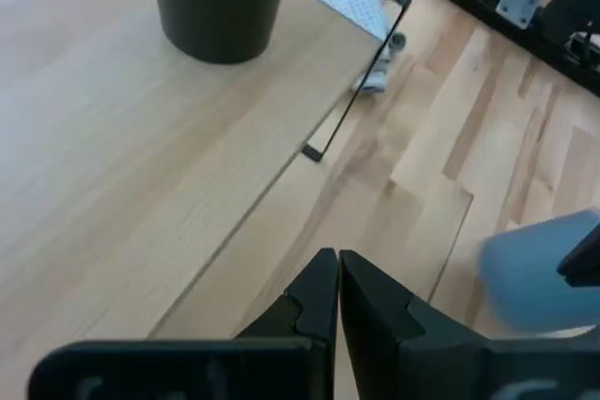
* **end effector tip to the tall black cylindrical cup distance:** 12.8 cm
